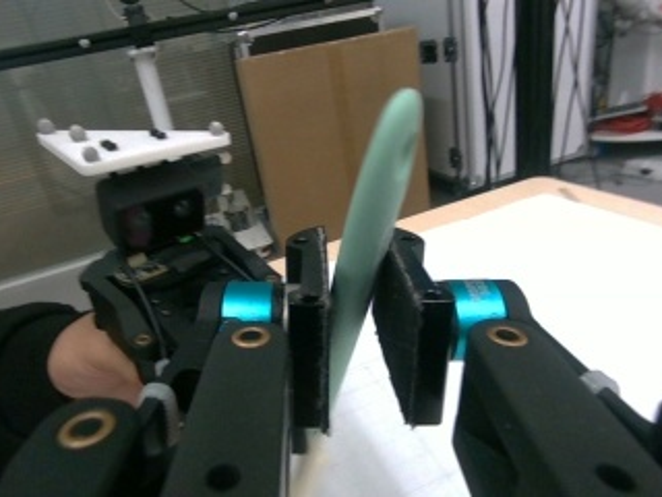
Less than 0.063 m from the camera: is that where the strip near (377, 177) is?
no
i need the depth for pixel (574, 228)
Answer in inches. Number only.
21.9
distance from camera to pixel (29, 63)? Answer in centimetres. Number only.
93.0
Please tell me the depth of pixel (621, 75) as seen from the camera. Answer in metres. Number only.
2.721
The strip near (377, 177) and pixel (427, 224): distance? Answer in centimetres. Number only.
59.0
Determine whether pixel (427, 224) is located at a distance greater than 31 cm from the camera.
yes
